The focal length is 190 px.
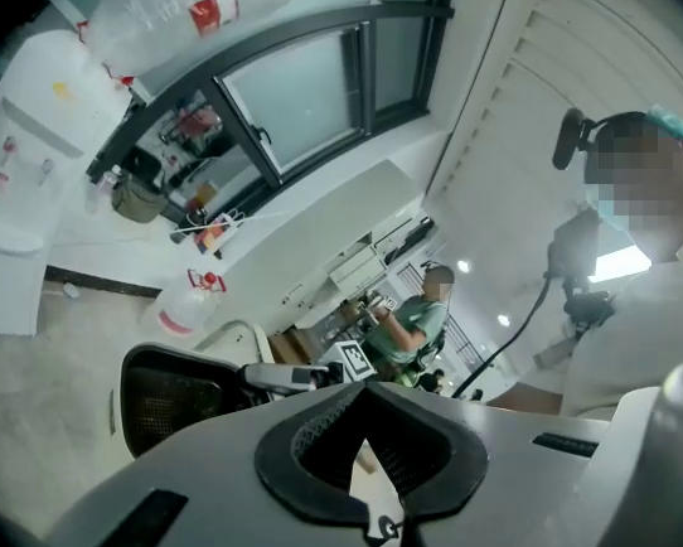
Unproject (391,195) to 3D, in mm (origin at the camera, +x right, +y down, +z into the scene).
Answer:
(331, -533, 1231)

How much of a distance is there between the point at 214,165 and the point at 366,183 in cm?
115.0

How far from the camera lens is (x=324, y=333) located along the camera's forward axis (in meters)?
2.607

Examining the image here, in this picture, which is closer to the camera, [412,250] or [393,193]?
[393,193]

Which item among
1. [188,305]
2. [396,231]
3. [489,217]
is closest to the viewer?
[188,305]

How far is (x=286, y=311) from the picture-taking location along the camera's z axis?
57.76 inches

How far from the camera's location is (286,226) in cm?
127.3

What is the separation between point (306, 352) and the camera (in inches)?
74.62

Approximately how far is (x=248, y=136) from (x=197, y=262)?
786 millimetres

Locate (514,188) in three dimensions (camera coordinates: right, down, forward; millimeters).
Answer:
(1635, -866, 1351)

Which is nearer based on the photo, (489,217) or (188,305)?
(188,305)

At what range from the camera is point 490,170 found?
1.486 m

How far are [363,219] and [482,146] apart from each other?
4.949ft

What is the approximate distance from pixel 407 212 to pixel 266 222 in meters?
1.010

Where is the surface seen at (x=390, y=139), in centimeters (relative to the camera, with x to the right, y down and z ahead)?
(37.2, -109.7, 135.8)

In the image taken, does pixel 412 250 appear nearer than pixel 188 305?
No

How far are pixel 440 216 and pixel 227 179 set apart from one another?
2.814m

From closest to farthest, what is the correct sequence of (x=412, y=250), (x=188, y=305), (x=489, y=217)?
(x=188, y=305) → (x=489, y=217) → (x=412, y=250)

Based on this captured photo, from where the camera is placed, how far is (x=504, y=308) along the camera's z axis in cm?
245.1

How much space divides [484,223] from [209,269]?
285.2 cm

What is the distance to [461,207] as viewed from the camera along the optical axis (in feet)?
7.218

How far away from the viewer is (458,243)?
2739mm

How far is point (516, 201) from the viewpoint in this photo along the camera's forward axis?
1.418 m
